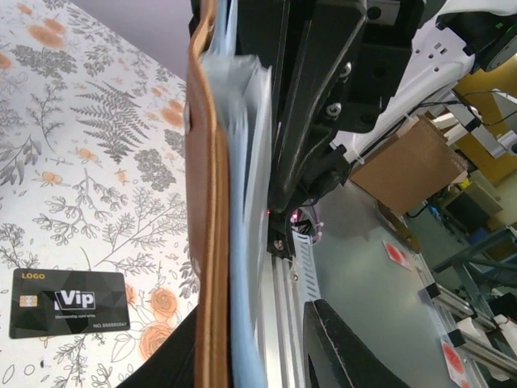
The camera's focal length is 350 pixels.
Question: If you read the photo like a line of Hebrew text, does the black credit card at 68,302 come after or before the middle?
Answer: after

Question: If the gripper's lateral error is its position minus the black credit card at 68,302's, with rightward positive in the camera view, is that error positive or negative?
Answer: positive

